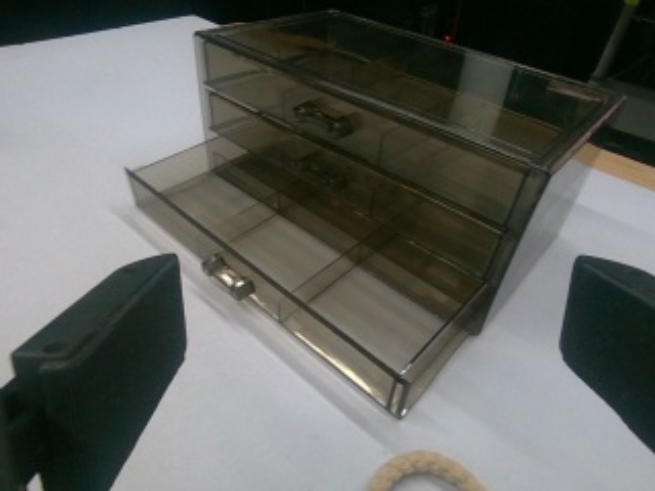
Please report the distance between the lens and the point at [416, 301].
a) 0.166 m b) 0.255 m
b) 0.255 m
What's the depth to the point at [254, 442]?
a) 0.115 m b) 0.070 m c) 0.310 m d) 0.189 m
d) 0.189 m
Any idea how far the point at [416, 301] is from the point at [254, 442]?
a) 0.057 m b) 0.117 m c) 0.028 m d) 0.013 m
b) 0.117 m
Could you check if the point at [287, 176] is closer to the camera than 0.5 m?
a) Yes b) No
a) Yes
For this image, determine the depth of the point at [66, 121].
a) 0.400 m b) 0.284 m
a) 0.400 m
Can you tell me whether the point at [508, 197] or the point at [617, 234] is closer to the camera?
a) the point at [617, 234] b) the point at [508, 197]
b) the point at [508, 197]
